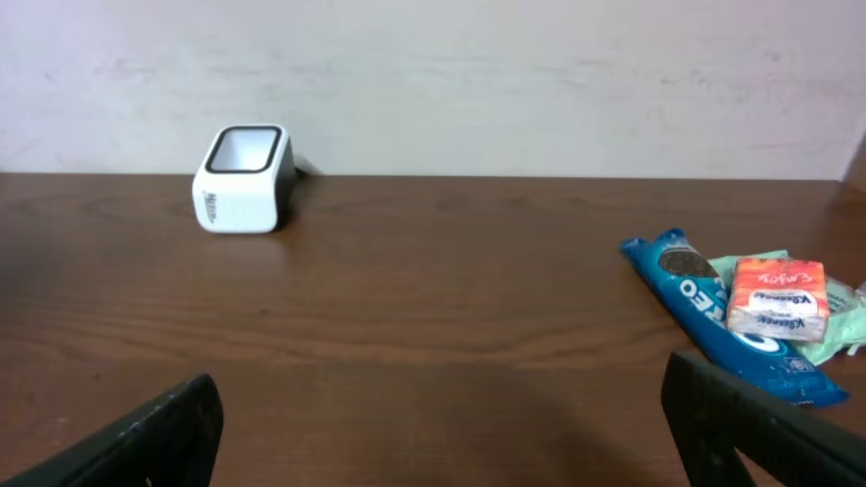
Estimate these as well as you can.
<question>How far from the camera would you say the orange packet @ (777, 306) is? Reply in plain English.</question>
<answer>Around 296 millimetres.</answer>
<question>For the orange packet @ (777, 306), what's the left/right correction for the gripper? Reply in plain English.</question>
<answer>Estimate: 236 millimetres to the right.</answer>
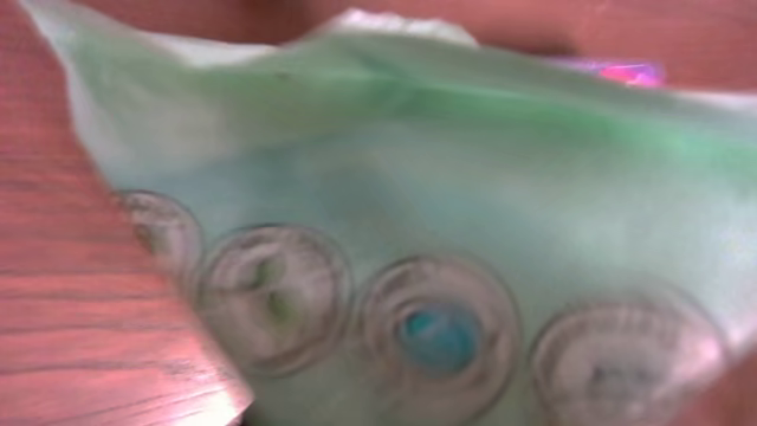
<question>How far from the camera would you say the green packet @ (445, 220) is? Reply in plain English.</question>
<answer>Around 201 millimetres.</answer>
<question>For the green packet @ (445, 220), what's the left/right correction for the gripper? Reply in plain English.</question>
<answer>Estimate: 34 millimetres to the right.</answer>
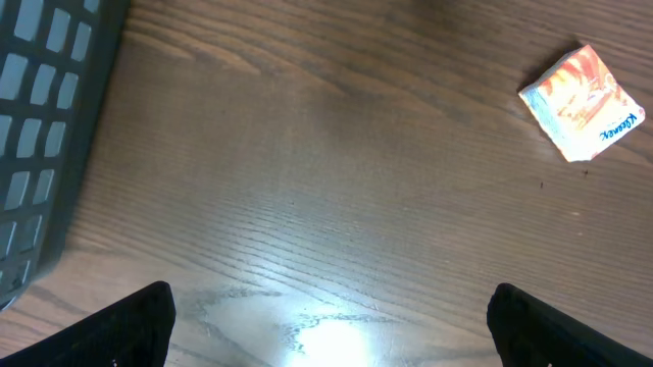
<question>How far from the camera would you say the small orange packet @ (586, 112) is? Reply in plain English.</question>
<answer>Around 251 millimetres.</answer>
<question>For the small orange packet @ (586, 112), what's the left/right correction for the gripper? Reply in plain English.</question>
<answer>Estimate: 197 millimetres to the right.</answer>
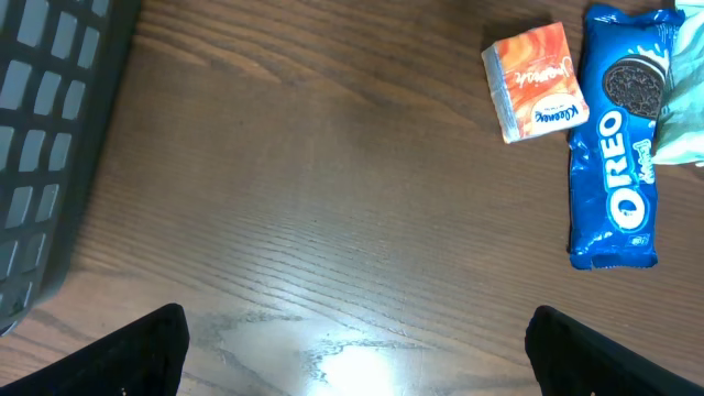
<question>How far from the camera would you say the blue packet @ (629, 40) is? Reply in plain English.</question>
<answer>Around 247 millimetres.</answer>
<question>For the blue packet @ (629, 40), what's the left/right correction for the gripper? Reply in plain English.</question>
<answer>Estimate: 192 millimetres to the right.</answer>
